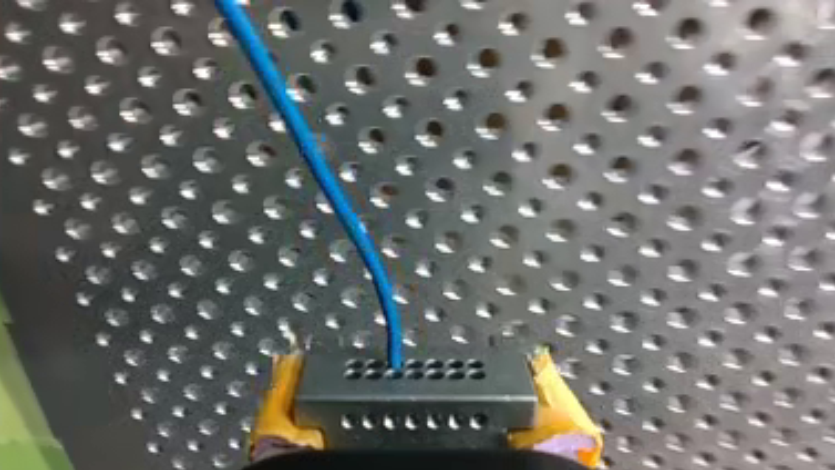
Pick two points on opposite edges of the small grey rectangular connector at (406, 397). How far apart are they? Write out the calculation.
True size: about 4.0 cm
Opposite edges: (297, 397), (534, 397)
Size in pixels = 534 - 297 = 237 px
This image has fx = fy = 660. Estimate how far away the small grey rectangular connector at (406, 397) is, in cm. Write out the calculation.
Distance = focal length * true size / size in pixels = 660 * 4.0 / 237 = 11.1 cm
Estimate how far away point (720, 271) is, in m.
0.236
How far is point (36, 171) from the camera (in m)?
0.245
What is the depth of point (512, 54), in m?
0.208
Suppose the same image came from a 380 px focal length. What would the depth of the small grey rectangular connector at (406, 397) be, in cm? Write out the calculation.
Distance = focal length * true size / size in pixels = 380 * 4.0 / 237 = 6.4 cm
